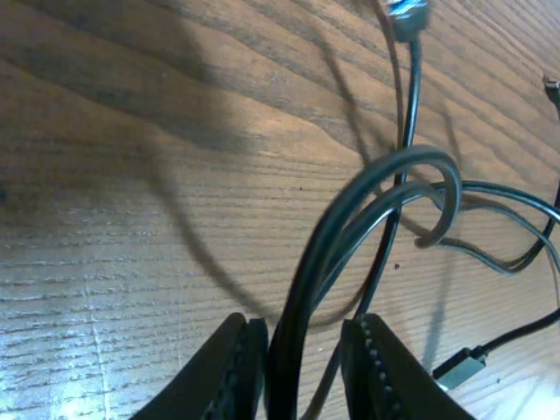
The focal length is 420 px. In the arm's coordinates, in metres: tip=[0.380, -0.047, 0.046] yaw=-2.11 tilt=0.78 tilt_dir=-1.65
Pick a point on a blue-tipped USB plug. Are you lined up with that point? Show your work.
Blue-tipped USB plug: at (408, 4)
Spot straight below the gripper: (187, 273)
Gap right in the picture ≈ 0.110 m
Gap up in the picture ≈ 0.106 m
Picture right, in the arm's axes = (cos(yaw), sin(yaw)) = (cos(-2.11), sin(-2.11)) = (-0.513, -0.858)
Picture up, in the arm's axes = (-sin(yaw), cos(yaw)) = (0.858, -0.513)
Move = gap right · picture right + gap up · picture up = 0.110 · (-0.513, -0.858) + 0.106 · (0.858, -0.513) = (0.035, -0.149) m
New position = tip + move = (0.380, -0.047) + (0.035, -0.149) = (0.415, -0.196) m
Length of the move = √(0.035² + (-0.149)²) = 0.153 m
Lined up (within 0.02 m)? 0.153 ≥ 0.02, so no
